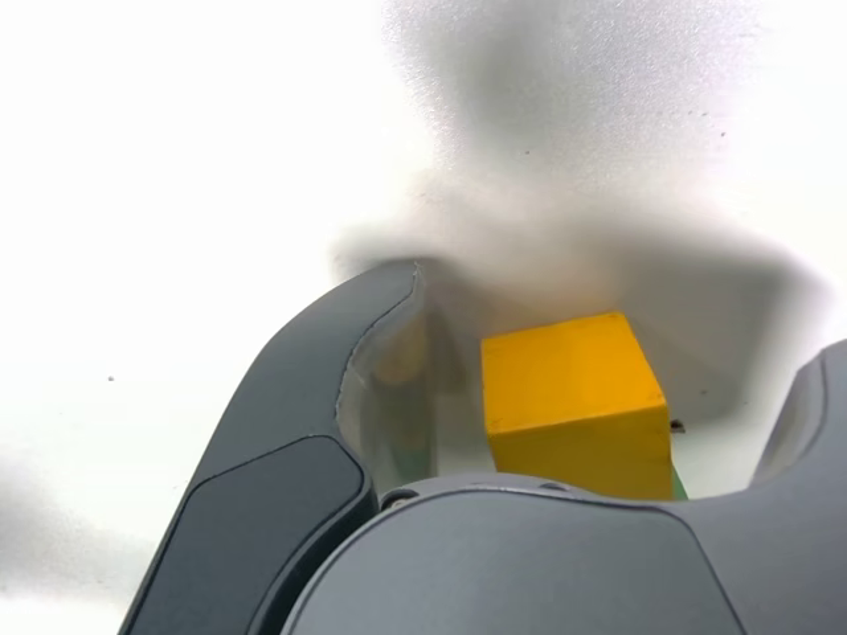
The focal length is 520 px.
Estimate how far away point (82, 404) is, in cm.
17.9
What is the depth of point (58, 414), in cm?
18.3
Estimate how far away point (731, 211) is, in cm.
12.8
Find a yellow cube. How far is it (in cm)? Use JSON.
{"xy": [572, 393], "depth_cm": 12.0}
